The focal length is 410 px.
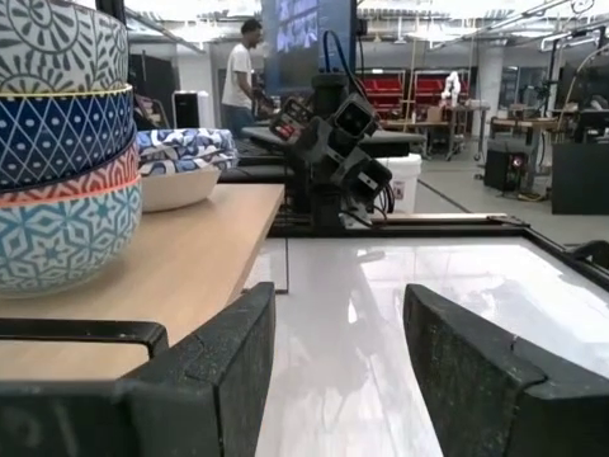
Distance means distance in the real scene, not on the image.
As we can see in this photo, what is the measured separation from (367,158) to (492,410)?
57.4cm

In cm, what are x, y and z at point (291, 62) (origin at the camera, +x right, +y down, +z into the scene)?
(-4.2, -52.0, 129.0)

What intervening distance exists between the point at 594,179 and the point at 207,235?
4.188 m

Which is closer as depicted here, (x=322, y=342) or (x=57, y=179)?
(x=57, y=179)

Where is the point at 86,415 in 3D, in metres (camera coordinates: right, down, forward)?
(-0.018, 0.016, 0.034)

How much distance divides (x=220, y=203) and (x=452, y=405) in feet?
1.161

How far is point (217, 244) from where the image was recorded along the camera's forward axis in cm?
29.1

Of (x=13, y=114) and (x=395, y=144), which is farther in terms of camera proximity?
(x=395, y=144)

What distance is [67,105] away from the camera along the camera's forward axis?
17.1 cm

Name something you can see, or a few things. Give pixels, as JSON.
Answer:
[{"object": "person", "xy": [237, 78]}]

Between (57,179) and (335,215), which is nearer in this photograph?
(57,179)

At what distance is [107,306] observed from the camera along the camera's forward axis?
0.673 ft

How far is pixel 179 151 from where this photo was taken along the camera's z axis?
362 millimetres

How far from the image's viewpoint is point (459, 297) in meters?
0.520

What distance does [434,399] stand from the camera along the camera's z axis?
8.7cm

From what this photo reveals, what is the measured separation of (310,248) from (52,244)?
0.518 metres

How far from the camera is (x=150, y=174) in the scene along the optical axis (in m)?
0.357

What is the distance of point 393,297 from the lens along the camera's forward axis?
1.713ft
